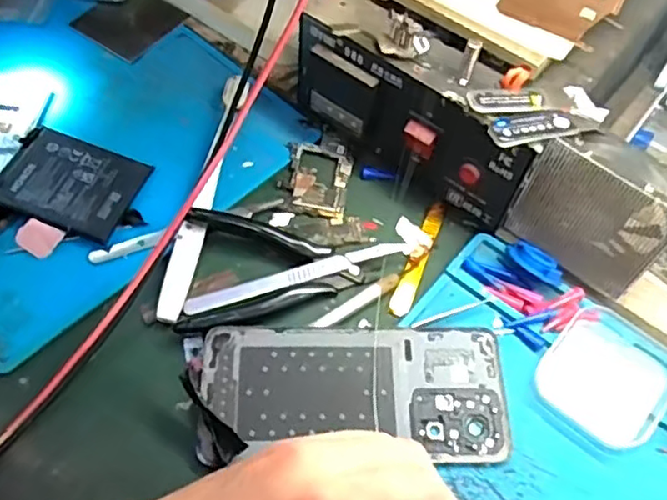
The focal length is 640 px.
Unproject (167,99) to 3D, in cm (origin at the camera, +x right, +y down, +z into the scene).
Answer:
(-11.4, -10.3, 44.2)

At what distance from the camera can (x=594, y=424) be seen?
339mm

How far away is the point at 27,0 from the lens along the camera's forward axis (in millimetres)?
483

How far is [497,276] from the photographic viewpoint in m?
0.38

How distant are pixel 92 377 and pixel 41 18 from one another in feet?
0.96

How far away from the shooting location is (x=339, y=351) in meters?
0.34

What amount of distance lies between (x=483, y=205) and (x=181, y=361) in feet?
0.65

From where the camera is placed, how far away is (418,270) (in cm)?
38.7

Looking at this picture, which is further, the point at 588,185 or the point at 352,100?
the point at 352,100

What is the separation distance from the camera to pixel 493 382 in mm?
342

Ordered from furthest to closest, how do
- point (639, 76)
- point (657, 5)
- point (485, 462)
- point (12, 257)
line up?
point (639, 76), point (657, 5), point (12, 257), point (485, 462)

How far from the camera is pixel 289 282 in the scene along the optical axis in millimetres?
372

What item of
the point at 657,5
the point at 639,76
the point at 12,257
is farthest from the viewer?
the point at 639,76

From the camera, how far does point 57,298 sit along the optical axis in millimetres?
357

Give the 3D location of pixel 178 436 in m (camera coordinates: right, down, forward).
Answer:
(-0.078, 0.094, 0.323)

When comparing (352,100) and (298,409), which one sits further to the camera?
(352,100)

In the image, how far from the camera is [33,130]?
15.97 inches

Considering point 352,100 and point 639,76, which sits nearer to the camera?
point 352,100

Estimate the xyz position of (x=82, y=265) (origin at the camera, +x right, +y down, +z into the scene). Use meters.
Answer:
(-0.145, 0.009, 0.370)

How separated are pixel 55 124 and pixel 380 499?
316mm

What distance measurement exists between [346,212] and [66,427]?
199mm

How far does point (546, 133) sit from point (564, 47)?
0.05 metres

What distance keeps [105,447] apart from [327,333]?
0.411 ft
